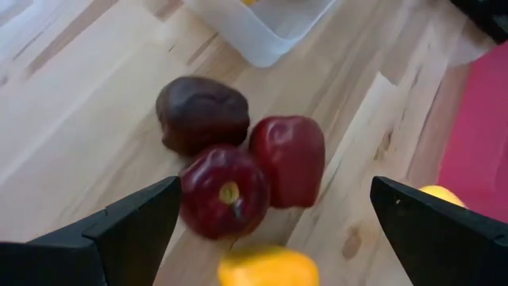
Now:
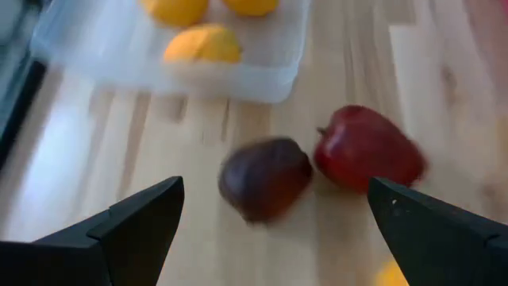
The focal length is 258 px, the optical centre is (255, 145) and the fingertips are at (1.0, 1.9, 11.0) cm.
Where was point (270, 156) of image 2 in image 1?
[221, 99]
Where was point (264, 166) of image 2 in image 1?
[211, 104]
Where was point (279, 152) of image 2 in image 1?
[231, 101]
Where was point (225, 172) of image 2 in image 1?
[174, 87]
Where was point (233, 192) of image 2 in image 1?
[169, 108]
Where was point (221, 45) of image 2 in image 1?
out of view
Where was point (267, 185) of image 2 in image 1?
[203, 120]
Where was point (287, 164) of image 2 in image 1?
[231, 117]
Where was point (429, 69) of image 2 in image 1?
[379, 124]
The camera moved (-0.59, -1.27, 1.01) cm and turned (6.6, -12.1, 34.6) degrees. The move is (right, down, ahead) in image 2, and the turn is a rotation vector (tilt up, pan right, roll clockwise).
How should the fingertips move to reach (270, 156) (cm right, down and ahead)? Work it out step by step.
In image 1: (221, 99)
Lens distortion: small
Corrected for the turn = (221, 99) rotated by (-6.6, 12.1, -34.6) degrees = (262, 139)
Shift in y = 139 - 156 = -17 px
Pixels from centre = 139 - 145 = -6 px
Depth = (focal length * move down - pixels from centre * move ahead) / shift = (258 * (-1.27) - (-6) * 1.01) / (-17) = (-327.66 - (-6.06)) / (-17) = -321.6 / (-17) = 18.9 cm
Right of the camera = (x - centre x) * depth / focal length = (270 - 255) * 18.9 / 258 = 1.1 cm
Down from the camera = (y - centre y) * depth / focal length = (156 - 145) * 18.9 / 258 = 0.8 cm
Offset = (right, down, depth) - fingertips = (1.1, 0.8, 18.9) - (1.0, 1.9, 11.0) = (0.1, -1.1, 7.9) cm
Between the fingers? no
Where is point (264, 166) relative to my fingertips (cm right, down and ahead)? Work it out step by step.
In image 1: (211, 104)
Lens distortion: small
Corrected for the turn = (211, 104) rotated by (-6.6, 12.1, -34.6) degrees = (256, 148)
Shift in y = 148 - 166 = -18 px
Pixels from centre = 148 - 145 = 3 px
Depth = (focal length * move down - pixels from centre * move ahead) / shift = (258 * (-1.27) - 3 * 1.01) / (-18) = (-327.66 - 3.03) / (-18) = -330.69 / (-18) = 18.4 cm
Right of the camera = (x - centre x) * depth / focal length = (264 - 255) * 18.4 / 258 = 0.6 cm
Down from the camera = (y - centre y) * depth / focal length = (166 - 145) * 18.4 / 258 = 1.5 cm
Offset = (right, down, depth) - fingertips = (0.6, 1.5, 18.4) - (1.0, 1.9, 11.0) = (-0.4, -0.4, 7.4) cm
Between the fingers? no
